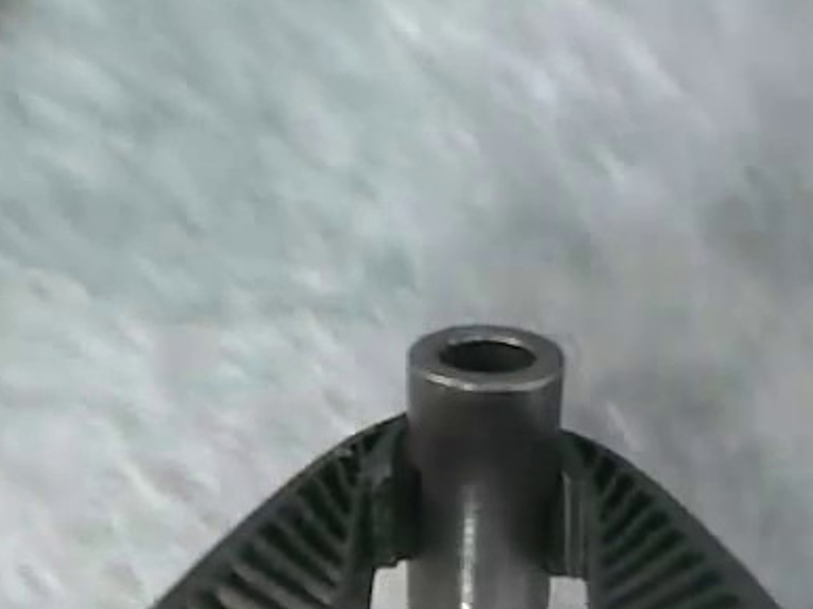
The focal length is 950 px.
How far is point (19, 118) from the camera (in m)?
0.177
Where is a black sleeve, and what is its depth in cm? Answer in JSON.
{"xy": [480, 500], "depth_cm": 11.3}
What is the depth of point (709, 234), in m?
0.183
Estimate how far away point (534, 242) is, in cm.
18.3
